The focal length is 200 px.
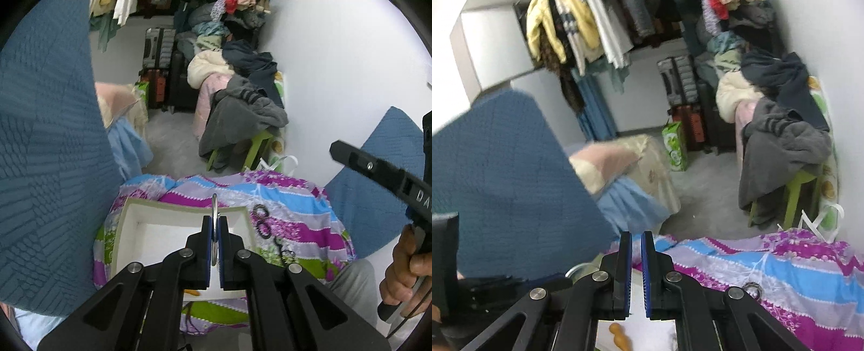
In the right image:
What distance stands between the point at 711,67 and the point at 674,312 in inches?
60.61

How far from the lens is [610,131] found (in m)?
2.483

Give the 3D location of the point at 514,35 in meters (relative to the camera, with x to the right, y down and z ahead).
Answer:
(-1.413, -1.580, 1.408)

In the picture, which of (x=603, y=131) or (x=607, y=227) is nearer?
(x=607, y=227)

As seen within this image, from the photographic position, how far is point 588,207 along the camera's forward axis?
466 millimetres

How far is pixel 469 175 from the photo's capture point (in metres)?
0.239

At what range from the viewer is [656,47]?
170.5 centimetres

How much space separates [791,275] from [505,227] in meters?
0.585

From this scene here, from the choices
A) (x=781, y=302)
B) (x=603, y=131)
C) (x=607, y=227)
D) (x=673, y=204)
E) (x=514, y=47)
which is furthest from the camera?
(x=603, y=131)

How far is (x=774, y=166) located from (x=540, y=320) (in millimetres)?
732

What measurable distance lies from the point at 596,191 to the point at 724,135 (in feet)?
4.081

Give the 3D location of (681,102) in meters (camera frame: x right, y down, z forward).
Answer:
(0.267, -0.585, 1.505)

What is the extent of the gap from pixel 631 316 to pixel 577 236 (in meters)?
0.226

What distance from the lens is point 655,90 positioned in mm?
2083

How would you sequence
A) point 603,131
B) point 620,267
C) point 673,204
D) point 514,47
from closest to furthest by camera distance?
point 620,267 < point 673,204 < point 514,47 < point 603,131

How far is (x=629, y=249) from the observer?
99mm

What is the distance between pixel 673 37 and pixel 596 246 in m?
1.964

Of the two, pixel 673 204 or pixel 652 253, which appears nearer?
pixel 652 253

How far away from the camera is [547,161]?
0.381 metres

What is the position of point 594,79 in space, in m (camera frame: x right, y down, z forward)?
(-0.636, -1.189, 2.204)

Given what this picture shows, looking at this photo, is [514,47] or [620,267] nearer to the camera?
[620,267]

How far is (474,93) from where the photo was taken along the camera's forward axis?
1200 mm

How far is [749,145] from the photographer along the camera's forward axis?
2.501 ft
